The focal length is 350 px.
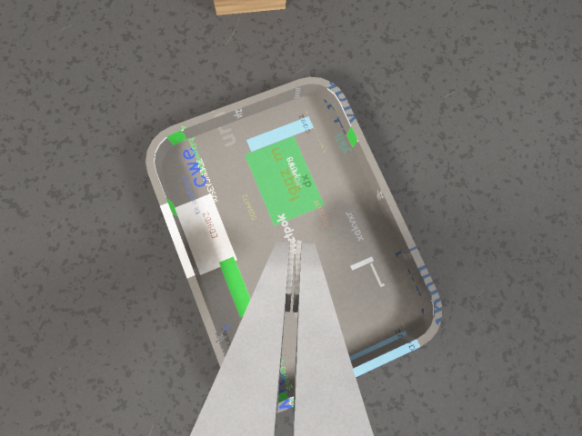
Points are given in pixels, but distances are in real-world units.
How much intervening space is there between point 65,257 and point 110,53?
4.41 inches

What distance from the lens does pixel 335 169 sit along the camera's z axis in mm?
184

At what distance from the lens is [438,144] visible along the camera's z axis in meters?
0.192

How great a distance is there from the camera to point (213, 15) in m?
0.199

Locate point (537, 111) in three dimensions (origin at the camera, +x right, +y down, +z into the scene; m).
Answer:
(0.138, -0.060, 0.197)

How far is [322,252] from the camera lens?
0.177m

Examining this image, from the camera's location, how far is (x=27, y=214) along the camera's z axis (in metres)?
0.177

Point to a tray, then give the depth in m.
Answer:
(296, 193), 0.181 m

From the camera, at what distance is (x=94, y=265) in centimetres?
17.4

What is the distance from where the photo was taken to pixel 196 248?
0.174m

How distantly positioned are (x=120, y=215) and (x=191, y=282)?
5.4 cm

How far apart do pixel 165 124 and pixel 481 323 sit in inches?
7.58

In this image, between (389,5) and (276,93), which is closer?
(276,93)

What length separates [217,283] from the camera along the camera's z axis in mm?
172

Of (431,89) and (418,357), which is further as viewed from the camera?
(431,89)

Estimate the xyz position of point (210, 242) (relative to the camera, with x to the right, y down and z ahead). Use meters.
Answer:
(-0.040, 0.012, 0.175)

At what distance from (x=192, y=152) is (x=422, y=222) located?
0.411 feet
